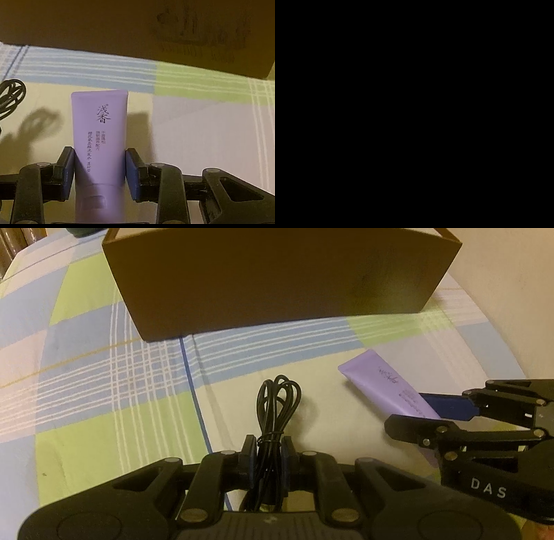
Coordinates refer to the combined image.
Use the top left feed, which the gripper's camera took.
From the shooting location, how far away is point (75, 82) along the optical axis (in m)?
0.26

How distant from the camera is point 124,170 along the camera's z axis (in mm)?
139

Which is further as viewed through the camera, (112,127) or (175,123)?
(175,123)

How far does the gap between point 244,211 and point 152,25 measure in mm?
195

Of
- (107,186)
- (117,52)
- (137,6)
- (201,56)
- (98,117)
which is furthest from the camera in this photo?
(117,52)

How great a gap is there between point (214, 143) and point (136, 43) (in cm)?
12.5

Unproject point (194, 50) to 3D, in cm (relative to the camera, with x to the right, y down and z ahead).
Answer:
(5.7, -5.9, 24.0)

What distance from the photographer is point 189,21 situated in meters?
0.21

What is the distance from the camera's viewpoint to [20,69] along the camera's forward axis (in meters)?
0.27

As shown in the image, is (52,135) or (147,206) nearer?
(147,206)

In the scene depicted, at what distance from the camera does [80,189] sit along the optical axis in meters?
0.13

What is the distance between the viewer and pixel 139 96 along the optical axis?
0.24 meters

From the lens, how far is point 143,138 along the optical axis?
0.22 metres

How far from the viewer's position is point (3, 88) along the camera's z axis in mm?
193

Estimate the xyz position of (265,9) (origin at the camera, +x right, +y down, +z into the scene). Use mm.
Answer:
(110, -82, 179)

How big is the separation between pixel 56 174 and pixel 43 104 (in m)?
0.16

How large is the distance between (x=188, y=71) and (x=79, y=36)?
123 mm

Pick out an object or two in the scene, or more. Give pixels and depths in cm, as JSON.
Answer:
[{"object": "lilac tube", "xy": [100, 127], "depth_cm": 14.8}]
